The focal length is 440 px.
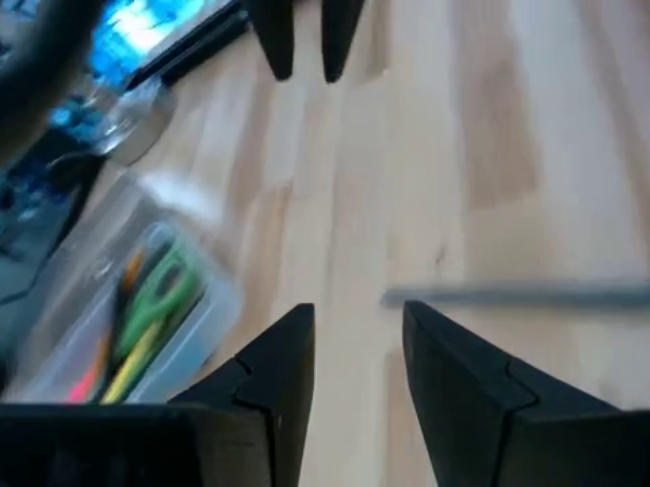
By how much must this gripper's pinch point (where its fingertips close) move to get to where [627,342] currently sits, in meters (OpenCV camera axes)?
(0.108, 0.018, 0.060)

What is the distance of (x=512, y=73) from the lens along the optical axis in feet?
0.874

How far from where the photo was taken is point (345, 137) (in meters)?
0.336

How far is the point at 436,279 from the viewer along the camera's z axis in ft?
0.762

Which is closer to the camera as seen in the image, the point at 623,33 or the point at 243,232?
the point at 623,33

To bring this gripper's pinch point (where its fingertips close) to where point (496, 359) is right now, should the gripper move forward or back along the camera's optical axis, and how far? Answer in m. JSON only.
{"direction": "back", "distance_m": 0.036}

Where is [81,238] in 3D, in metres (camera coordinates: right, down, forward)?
(-0.268, -0.005, 0.478)

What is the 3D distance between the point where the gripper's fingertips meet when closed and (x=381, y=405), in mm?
125

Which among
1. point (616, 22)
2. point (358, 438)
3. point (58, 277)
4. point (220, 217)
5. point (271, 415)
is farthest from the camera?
point (58, 277)

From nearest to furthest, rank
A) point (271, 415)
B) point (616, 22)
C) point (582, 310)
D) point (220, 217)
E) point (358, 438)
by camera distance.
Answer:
point (271, 415), point (582, 310), point (358, 438), point (616, 22), point (220, 217)

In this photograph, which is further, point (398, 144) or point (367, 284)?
point (398, 144)

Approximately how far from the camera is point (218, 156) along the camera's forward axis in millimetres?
450

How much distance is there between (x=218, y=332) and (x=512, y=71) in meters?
0.254

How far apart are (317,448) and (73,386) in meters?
0.272

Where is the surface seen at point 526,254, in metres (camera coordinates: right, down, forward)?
(0.096, 0.005, 0.209)

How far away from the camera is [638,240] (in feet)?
0.602

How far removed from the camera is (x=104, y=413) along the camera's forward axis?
0.037 metres

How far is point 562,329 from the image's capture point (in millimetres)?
185

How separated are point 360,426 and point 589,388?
0.105 meters

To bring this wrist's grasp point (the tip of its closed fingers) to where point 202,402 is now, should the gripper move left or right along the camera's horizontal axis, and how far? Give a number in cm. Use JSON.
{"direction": "left", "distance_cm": 2.6}

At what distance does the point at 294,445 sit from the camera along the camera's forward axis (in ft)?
0.249

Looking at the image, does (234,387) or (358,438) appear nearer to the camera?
(234,387)

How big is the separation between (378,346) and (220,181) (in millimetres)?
256

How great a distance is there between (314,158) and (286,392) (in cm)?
29.5

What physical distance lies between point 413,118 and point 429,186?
62mm

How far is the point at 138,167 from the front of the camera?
0.573 meters

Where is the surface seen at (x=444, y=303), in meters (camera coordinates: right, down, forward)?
(0.061, 0.031, 0.223)
